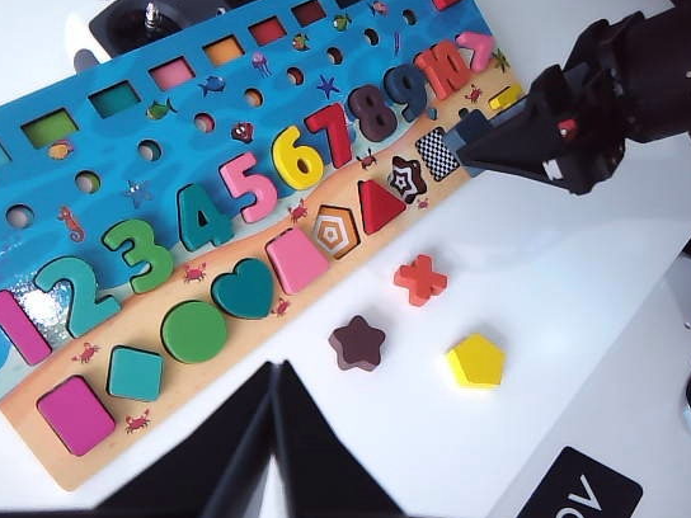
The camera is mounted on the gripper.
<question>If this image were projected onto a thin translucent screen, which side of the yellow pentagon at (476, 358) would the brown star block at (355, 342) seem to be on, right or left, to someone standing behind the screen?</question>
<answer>right</answer>
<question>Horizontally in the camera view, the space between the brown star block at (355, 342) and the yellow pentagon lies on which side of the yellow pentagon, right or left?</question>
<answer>left</answer>
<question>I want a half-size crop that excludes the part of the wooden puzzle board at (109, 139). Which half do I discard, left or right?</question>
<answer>left</answer>
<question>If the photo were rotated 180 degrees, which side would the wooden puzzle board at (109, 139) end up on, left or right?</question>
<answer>right</answer>
